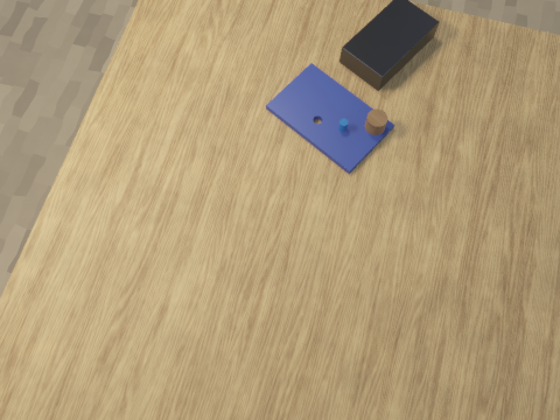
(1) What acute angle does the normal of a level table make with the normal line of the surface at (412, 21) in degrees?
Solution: 0
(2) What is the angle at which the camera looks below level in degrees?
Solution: 67
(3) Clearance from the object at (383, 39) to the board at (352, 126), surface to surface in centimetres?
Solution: 3.9
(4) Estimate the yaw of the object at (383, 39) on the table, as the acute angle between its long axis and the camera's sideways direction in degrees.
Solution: 47
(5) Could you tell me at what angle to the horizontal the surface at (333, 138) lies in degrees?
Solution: 0
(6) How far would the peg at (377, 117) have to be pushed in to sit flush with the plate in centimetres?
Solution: 2.8
